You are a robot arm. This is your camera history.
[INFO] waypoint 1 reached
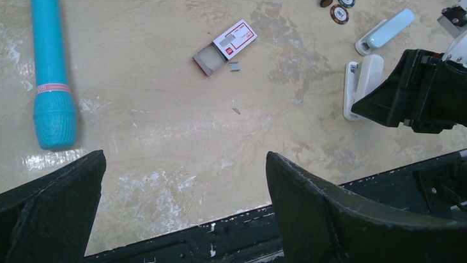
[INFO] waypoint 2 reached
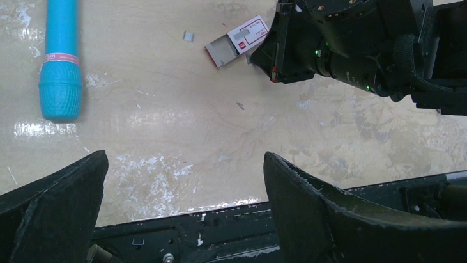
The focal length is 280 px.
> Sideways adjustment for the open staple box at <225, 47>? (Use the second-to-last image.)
4.6cm to the right
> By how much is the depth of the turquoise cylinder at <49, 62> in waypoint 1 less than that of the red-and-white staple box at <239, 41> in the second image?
8.7cm
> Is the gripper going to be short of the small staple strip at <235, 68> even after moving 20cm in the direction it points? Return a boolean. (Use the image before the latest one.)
True
